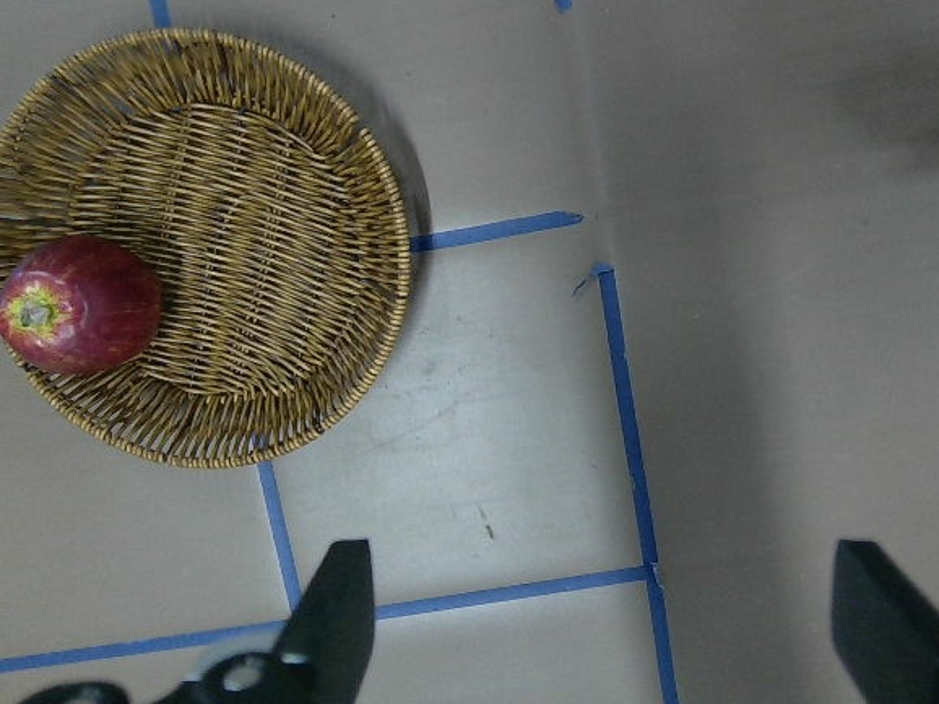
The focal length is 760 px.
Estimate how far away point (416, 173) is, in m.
0.458
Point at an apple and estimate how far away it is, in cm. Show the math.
Location: (82, 304)
Edge pixels: (80, 234), (80, 373)
Size in pixels = 373 - 234 = 139 px
Real size ≈ 7.5 cm
Depth = focal length × real size / size in pixels = 760 × 7.5 / 139 = 41.0 cm
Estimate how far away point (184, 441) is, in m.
0.456
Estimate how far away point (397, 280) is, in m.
0.432
